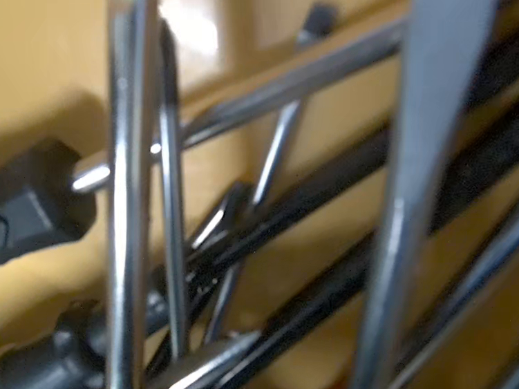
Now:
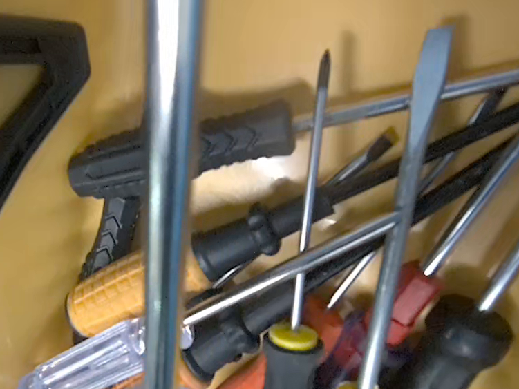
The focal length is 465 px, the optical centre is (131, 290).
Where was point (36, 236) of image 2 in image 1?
out of view
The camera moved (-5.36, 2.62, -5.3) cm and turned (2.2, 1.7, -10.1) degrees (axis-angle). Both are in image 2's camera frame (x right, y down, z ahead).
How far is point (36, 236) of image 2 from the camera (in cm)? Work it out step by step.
In image 1: out of view, so can't triangulate
Estimated depth ≈ 16.0 cm
